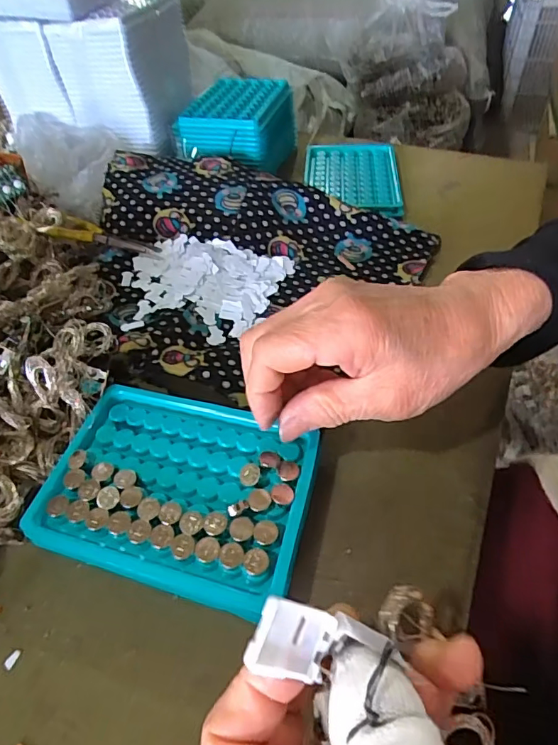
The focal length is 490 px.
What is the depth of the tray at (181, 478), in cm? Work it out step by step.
Opposite edges: (29, 504), (288, 592)
Actual size ~ 14.5 cm
Size in pixels = sqrt((288 - 29)**2 + (592 - 504)**2) = 274 px
Depth = focal length * actual size / size in pixels = 490 * 14.5 / 274 = 25.9 cm
